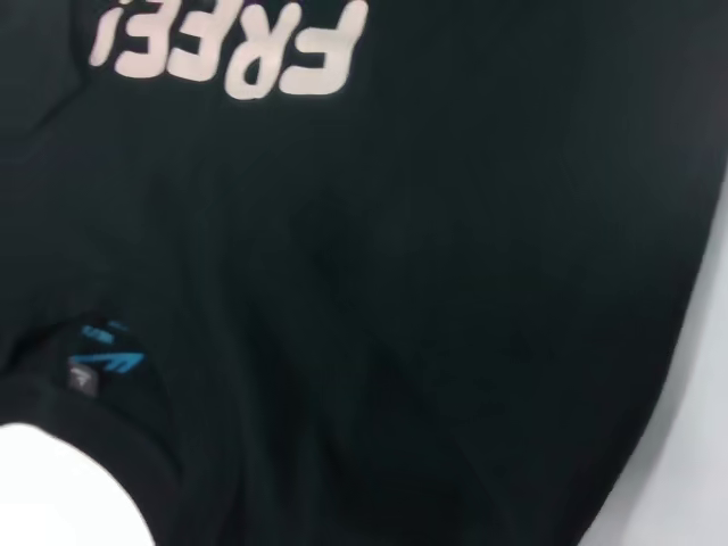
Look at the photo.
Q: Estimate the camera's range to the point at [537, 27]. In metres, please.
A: around 0.255 m
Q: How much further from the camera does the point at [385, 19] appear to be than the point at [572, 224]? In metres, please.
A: around 0.050 m
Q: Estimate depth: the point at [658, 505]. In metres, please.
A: around 0.207 m
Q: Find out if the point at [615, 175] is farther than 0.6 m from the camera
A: no
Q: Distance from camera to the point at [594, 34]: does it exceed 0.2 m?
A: yes
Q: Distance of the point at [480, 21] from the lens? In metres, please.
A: around 0.267 m
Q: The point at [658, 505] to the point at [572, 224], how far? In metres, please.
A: around 0.093 m
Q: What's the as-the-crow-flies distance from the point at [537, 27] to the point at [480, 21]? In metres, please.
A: around 0.023 m
